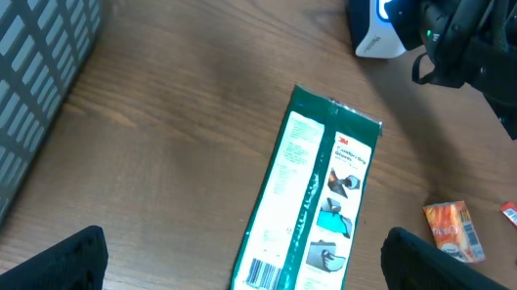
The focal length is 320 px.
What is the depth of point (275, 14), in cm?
49.0
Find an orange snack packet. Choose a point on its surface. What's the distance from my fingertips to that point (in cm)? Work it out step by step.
Where the fingertips would meet: at (239, 244), depth ~ 9.5 cm
Orange snack packet: at (448, 215), depth ~ 41.5 cm
Ahead = object depth - fingertip depth = 41.5 - 9.5 = 32.0 cm
Right of the fingertips ~ 27.2 cm
Down from the fingertips ~ 7.6 cm
Distance = sqrt(ahead**2 + right**2 + down**2) = sqrt(32.0**2 + 27.2**2 + 7.6**2) = 42.7 cm
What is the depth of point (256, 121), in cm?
42.9
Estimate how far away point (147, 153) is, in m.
0.382
